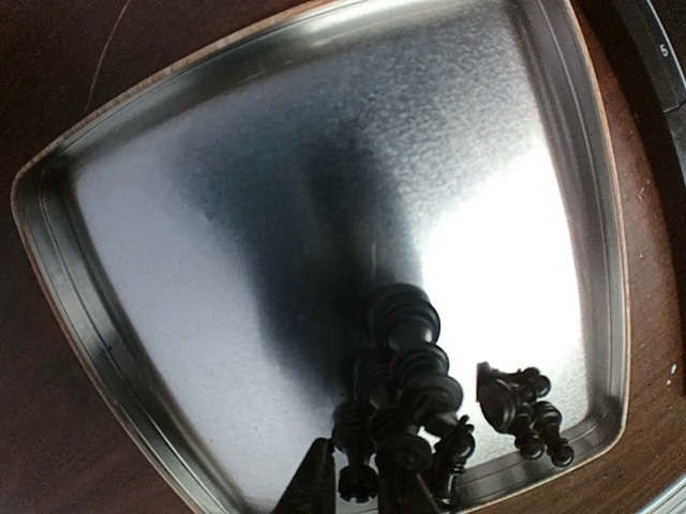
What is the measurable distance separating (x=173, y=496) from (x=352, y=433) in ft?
0.34

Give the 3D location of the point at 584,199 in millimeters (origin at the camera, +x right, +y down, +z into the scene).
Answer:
(69, -20, 92)

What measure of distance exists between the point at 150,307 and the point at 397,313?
0.07m

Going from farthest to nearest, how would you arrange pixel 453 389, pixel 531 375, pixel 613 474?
pixel 613 474 > pixel 531 375 > pixel 453 389

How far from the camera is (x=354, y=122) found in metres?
0.09

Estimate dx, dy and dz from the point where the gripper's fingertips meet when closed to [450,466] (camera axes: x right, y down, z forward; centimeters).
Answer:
(3.2, 1.4, 1.2)

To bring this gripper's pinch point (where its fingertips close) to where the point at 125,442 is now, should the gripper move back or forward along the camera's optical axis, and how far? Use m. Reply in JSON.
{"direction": "forward", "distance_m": 0.024}

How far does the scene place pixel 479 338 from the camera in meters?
0.10

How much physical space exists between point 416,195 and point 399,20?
0.05 meters

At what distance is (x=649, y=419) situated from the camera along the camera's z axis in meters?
0.12

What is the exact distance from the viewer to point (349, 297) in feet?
0.33

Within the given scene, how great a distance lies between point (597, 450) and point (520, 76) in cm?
13.5

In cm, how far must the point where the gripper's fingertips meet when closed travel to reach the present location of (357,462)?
0.7

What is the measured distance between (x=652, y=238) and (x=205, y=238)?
14.6 centimetres

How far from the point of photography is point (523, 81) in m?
0.08

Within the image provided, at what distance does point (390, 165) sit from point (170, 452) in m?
0.12

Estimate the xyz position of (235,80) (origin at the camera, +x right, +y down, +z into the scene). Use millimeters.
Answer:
(-30, -48, 82)

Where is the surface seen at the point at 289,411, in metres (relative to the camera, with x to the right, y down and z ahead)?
(-0.021, 0.048, 0.111)

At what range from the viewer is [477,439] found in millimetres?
116

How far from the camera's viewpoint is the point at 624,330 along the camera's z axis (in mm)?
94

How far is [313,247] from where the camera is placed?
9.6 centimetres

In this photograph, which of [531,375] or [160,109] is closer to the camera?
[160,109]

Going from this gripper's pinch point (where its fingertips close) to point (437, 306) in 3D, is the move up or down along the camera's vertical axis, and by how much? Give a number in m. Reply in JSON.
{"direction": "up", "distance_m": 0.042}

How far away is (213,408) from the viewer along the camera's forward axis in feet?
0.36

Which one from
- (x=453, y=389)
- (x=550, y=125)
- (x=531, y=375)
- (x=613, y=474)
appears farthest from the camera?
(x=613, y=474)

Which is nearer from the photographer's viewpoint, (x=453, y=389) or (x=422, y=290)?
(x=453, y=389)
